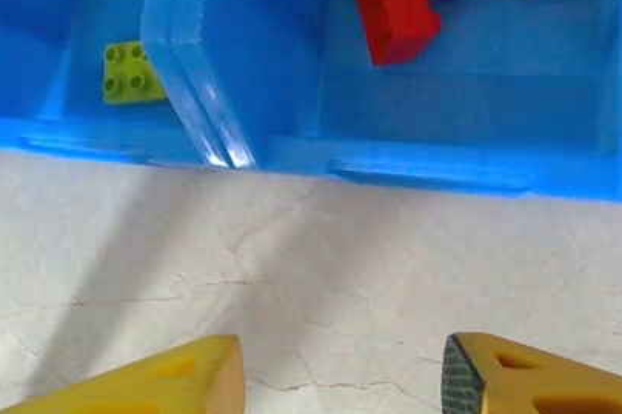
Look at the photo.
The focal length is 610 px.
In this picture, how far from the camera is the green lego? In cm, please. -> 31.1 cm
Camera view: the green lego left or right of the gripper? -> left
